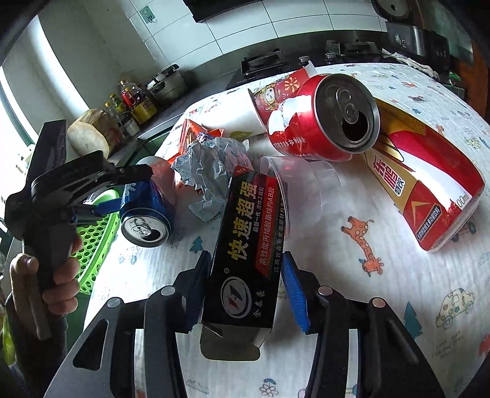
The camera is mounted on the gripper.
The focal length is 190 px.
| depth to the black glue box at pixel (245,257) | 108 millimetres |
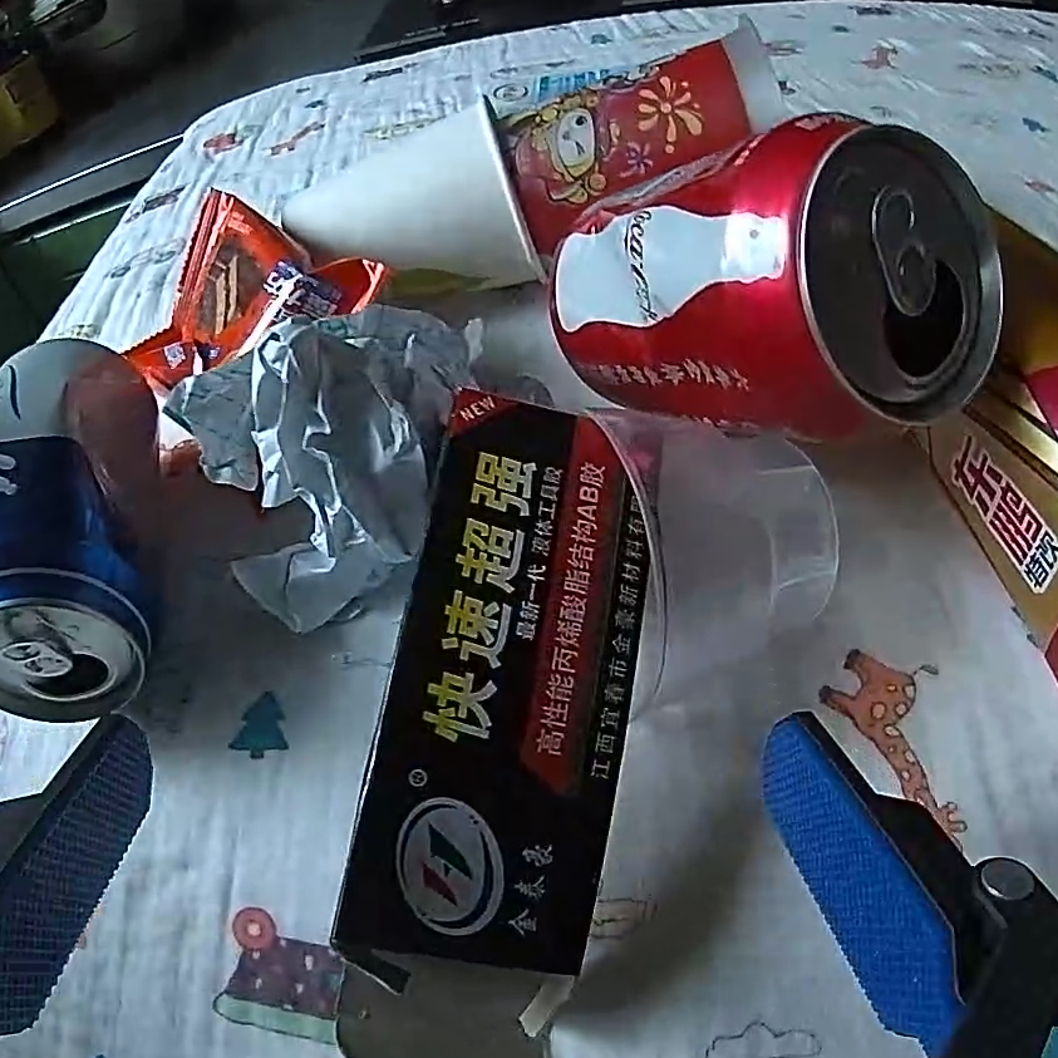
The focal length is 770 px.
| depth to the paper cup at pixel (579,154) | 221 millimetres |
